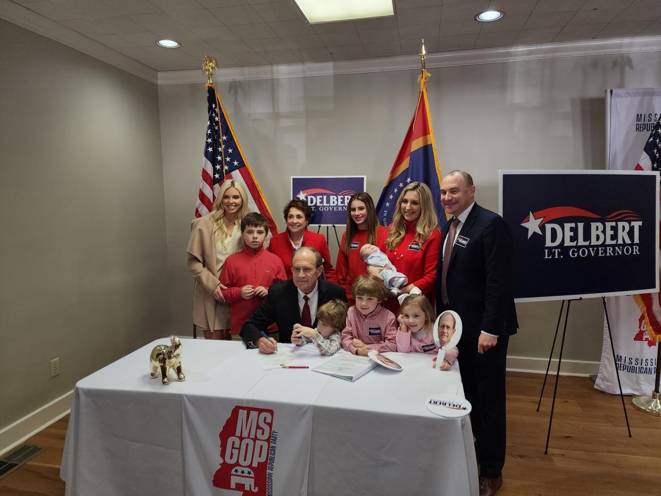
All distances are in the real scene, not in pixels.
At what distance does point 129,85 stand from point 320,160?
6.24 ft

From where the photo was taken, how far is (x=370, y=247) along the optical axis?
101 inches

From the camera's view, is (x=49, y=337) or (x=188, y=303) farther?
(x=188, y=303)

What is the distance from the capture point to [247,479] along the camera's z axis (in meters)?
1.65

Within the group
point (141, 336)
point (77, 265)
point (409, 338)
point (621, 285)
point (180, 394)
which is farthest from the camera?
point (141, 336)

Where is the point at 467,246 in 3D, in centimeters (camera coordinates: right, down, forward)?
(69, -1, 213)

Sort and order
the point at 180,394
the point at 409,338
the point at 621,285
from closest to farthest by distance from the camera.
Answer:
the point at 180,394 < the point at 409,338 < the point at 621,285

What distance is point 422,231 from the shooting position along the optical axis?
268cm

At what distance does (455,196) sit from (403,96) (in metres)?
2.09

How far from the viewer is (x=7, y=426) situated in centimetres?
274

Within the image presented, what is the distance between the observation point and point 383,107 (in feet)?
12.9

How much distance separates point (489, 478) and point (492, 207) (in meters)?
2.37

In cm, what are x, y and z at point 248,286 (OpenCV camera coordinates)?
(-54, 25, 276)

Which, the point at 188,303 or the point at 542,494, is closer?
the point at 542,494

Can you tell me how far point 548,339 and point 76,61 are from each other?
182 inches

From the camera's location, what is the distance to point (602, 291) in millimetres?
2678

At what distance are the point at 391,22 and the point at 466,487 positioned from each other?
9.59ft

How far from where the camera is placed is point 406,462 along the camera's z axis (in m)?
1.50

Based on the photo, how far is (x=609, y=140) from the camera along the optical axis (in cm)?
338

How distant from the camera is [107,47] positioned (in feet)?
11.5

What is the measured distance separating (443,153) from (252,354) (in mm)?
2691

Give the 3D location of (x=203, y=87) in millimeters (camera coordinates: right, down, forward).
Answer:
(-1286, -1619, 4230)

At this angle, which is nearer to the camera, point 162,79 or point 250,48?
point 250,48
